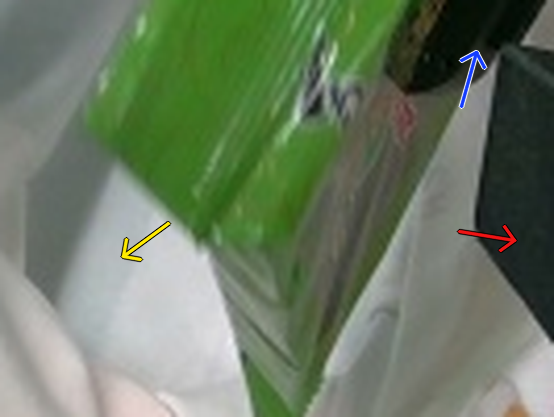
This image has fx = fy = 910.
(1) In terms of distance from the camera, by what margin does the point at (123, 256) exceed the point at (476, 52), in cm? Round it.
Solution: 11
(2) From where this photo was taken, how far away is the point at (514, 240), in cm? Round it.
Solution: 10
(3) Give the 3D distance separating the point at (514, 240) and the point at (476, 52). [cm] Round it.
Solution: 11
